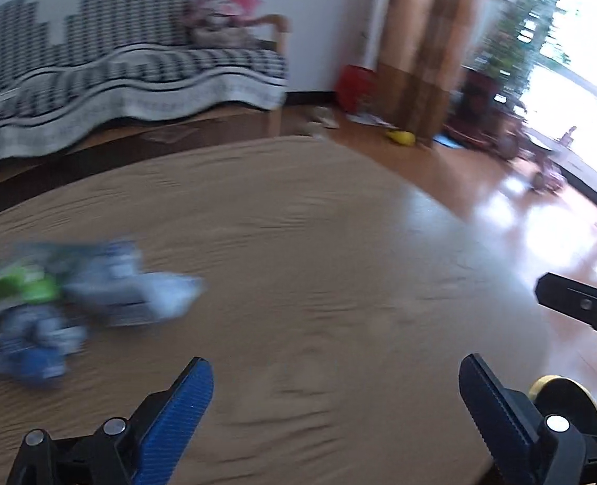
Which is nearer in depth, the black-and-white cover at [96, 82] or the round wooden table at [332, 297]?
The round wooden table is closer to the camera.
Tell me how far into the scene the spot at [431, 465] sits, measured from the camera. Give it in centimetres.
Maybe 17.1 centimetres.
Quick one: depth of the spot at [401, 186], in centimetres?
Roughly 46.8 centimetres.
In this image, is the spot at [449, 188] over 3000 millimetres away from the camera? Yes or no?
no
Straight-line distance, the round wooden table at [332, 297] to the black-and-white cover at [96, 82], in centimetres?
I'd say 100.4 centimetres.
